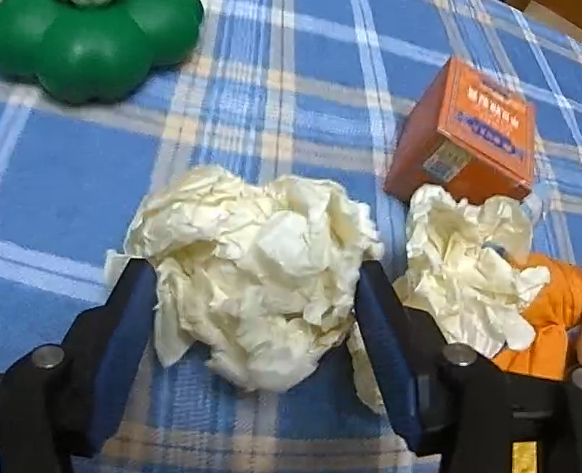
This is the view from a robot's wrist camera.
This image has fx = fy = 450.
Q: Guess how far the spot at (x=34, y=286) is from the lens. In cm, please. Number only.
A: 13
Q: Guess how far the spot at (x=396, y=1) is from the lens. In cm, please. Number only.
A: 25
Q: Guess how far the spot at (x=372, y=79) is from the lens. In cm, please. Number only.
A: 21
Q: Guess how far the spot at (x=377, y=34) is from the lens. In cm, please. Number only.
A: 23
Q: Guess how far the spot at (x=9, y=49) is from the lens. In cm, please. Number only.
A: 14
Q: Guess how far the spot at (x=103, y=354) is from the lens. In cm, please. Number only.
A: 8
